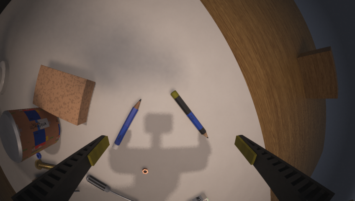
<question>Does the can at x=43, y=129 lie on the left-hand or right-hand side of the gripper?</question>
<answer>My answer: left.</answer>
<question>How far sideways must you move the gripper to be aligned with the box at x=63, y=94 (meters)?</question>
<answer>0.166 m left.</answer>
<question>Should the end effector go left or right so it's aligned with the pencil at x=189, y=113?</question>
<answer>Right for the pencil at x=189, y=113.</answer>
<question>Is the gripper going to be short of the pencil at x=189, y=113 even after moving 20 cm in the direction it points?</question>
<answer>no</answer>
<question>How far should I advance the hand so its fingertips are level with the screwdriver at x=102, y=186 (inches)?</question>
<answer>The screwdriver at x=102, y=186 is 2.0 in ahead.</answer>
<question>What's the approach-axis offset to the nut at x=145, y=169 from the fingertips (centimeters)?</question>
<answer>Something like 8.3 cm.</answer>
